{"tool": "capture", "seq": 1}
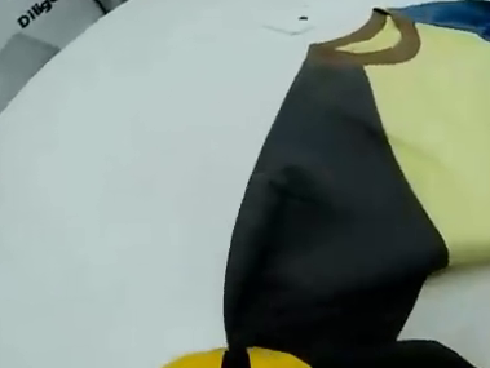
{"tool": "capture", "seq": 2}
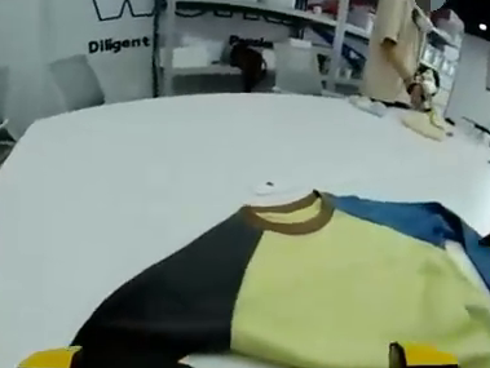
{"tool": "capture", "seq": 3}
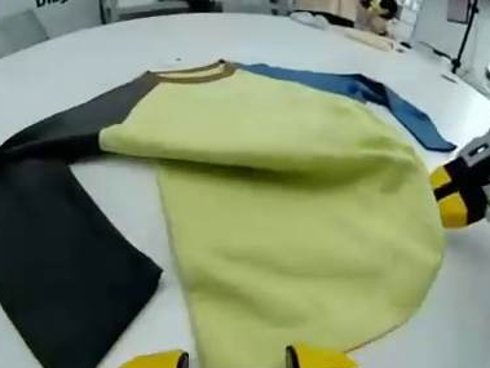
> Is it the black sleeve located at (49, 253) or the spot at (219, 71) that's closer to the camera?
the black sleeve located at (49, 253)
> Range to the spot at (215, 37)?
Roughly 0.555 m.
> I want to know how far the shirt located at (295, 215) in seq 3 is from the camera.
About 0.185 m from the camera.
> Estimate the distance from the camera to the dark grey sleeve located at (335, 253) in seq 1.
Roughly 0.122 m from the viewpoint.
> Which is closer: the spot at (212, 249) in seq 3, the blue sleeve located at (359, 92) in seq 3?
That would be the spot at (212, 249) in seq 3.
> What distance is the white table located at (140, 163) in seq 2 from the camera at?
0.442 m.
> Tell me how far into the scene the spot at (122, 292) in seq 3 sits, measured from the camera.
Roughly 0.129 m from the viewpoint.
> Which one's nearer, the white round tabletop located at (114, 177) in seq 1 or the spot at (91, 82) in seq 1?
The white round tabletop located at (114, 177) in seq 1, it seems.
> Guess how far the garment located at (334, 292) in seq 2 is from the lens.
Roughly 0.246 m from the viewpoint.
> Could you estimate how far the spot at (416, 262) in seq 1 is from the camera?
That's 0.107 m.
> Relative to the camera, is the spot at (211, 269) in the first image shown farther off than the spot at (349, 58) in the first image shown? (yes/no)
No.
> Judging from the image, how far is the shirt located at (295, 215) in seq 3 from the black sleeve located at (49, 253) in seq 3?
approx 0.165 m
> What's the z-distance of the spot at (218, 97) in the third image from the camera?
0.303 m, roughly.
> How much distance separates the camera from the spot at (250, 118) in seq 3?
Around 0.274 m.
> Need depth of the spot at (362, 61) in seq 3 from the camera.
That's 0.628 m.
